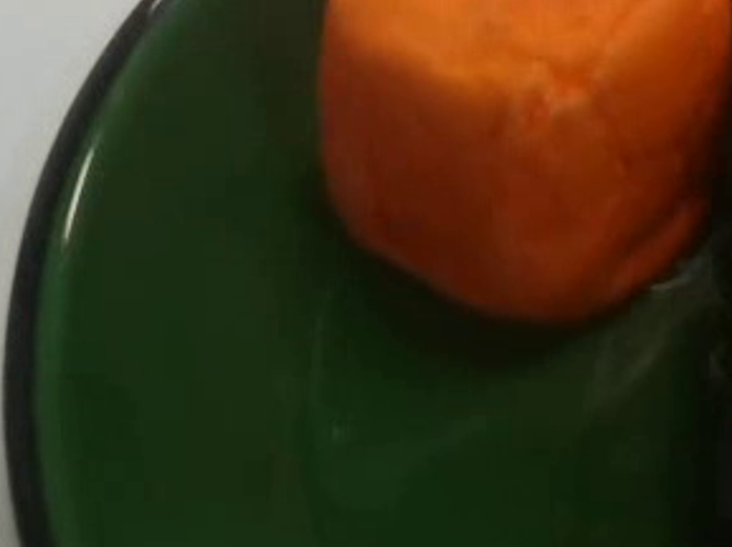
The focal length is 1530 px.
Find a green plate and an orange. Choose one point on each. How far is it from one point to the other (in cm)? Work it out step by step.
Green plate: at (287, 490), depth ≈ 22.7 cm
Orange: at (523, 72), depth ≈ 21.0 cm
Difference across the image ≈ 6.9 cm
Depth difference = 22.7 − 21.0 = 1.7 cm
Distance = √(difference across the image² + depth difference²) = √(6.9² + 1.7²) = 7.1 cm
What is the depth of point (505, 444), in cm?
23.5
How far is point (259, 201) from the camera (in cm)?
24.7
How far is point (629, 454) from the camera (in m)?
0.23
